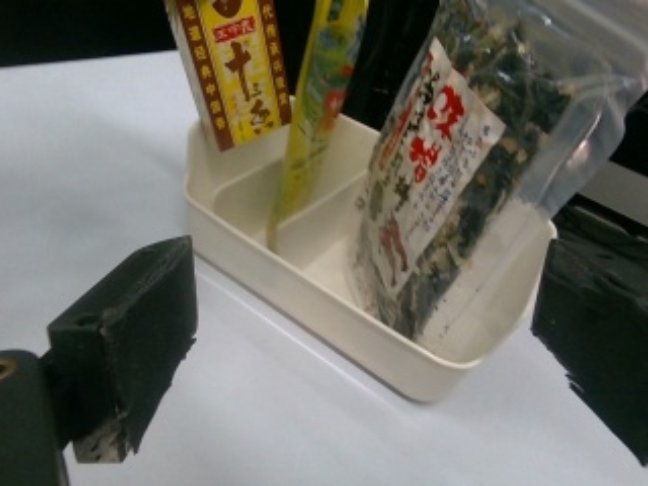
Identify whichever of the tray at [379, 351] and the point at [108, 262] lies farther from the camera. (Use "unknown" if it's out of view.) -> The point at [108, 262].
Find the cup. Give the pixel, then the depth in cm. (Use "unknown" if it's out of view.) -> unknown
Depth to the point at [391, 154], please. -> ~28.1cm.
